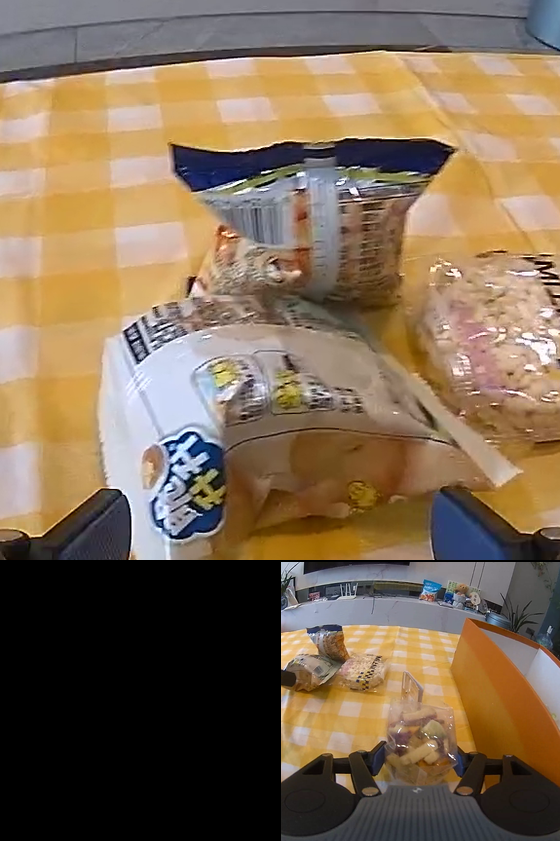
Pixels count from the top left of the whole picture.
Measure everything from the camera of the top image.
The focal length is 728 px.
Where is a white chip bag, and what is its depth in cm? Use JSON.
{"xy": [277, 429], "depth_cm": 18.9}
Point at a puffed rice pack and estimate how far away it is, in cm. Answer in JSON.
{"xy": [526, 352], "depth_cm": 24.2}
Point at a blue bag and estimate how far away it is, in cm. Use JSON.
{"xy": [312, 225], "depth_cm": 21.5}
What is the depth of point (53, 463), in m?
0.224
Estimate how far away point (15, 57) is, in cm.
132.3
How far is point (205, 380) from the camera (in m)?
0.188
